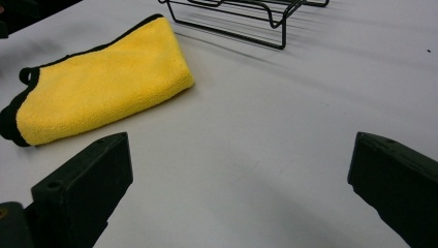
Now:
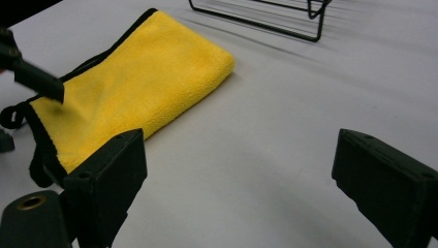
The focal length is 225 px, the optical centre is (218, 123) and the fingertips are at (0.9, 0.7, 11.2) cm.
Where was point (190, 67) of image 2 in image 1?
[153, 74]
